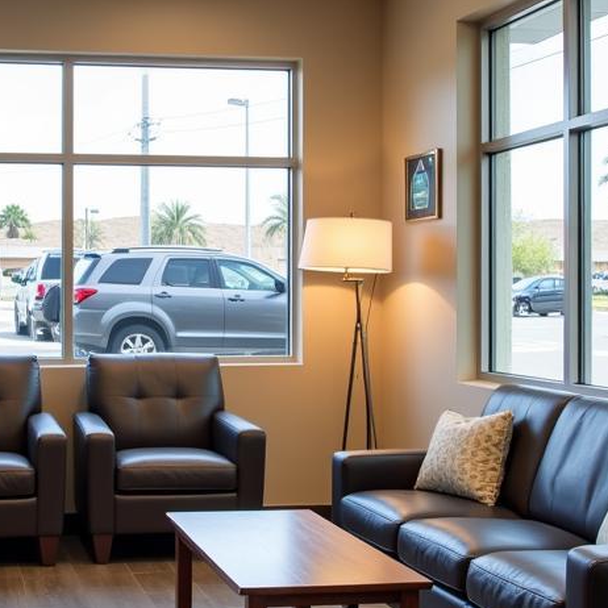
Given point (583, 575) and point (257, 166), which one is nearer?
point (583, 575)

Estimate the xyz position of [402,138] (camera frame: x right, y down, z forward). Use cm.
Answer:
(48, -82, 619)

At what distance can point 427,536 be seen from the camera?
3.94 m

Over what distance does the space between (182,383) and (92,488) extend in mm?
857

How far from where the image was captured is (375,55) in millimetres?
6455

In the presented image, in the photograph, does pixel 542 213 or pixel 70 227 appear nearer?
pixel 542 213

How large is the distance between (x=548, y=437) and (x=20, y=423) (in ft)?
8.23

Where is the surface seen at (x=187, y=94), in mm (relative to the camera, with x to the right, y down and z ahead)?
(-602, -1076, 6294)

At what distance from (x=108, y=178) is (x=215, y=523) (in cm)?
274

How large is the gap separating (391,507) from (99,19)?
9.95 ft

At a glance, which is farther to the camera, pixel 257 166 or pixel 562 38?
pixel 257 166

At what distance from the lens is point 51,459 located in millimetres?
5085

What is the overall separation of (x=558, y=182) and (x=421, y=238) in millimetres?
1030

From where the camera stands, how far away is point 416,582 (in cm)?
307

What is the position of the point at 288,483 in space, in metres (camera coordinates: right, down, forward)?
(-0.08, 0.93, 6.25)

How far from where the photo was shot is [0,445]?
5.54 metres

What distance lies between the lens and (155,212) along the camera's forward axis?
6206 mm

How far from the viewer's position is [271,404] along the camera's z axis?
6.24m

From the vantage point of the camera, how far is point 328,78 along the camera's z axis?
251 inches

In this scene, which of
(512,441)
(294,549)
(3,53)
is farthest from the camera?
(3,53)

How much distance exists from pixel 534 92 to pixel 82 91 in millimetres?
2257

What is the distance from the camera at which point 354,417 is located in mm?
6356

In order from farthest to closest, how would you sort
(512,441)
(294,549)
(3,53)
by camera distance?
1. (3,53)
2. (512,441)
3. (294,549)
